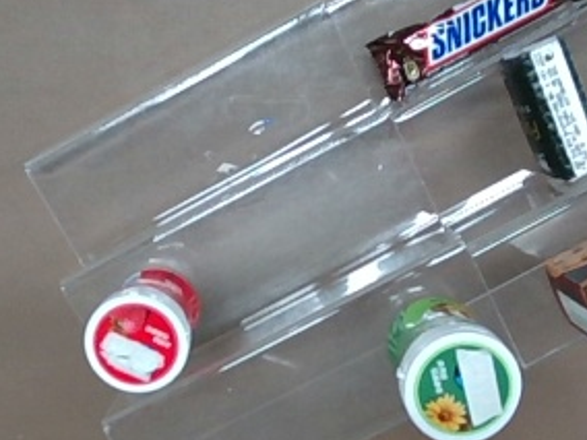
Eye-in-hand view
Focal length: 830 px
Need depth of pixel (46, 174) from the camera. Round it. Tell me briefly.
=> Looks like 22 inches.
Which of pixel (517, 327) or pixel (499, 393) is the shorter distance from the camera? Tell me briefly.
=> That's pixel (499, 393).
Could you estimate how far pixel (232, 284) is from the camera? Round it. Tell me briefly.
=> Around 23 inches.
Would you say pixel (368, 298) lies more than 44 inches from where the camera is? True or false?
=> False
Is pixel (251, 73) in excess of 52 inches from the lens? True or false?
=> False
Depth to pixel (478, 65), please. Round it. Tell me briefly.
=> Close to 20 inches.
